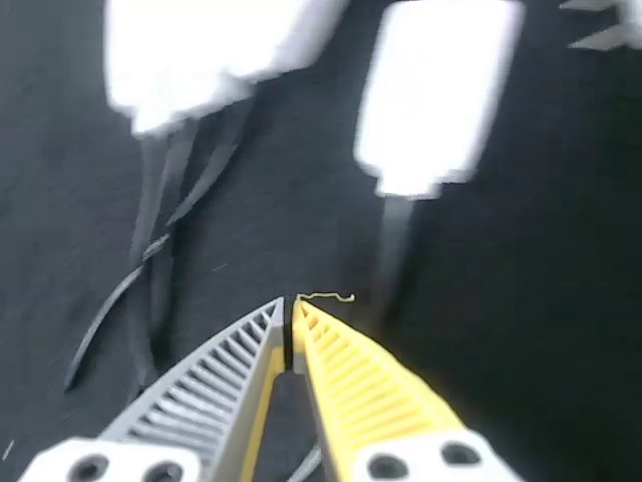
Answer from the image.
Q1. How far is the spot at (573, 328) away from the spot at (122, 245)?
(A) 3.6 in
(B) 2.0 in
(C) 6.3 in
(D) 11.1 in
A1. C

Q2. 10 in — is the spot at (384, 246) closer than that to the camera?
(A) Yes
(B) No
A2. A

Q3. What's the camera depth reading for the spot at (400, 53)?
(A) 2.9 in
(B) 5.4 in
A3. B

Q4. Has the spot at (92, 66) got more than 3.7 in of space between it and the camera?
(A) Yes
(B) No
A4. A

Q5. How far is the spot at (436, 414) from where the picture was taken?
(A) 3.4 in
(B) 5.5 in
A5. A

